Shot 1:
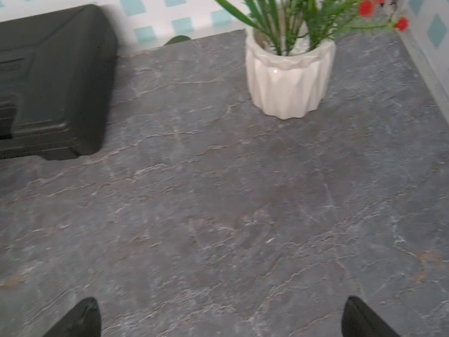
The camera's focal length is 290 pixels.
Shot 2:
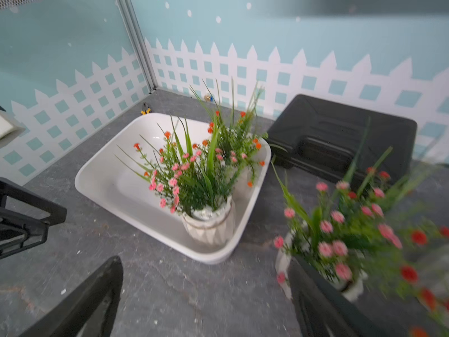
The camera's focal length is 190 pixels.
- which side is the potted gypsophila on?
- Right.
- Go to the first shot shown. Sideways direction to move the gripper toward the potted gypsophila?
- Right.
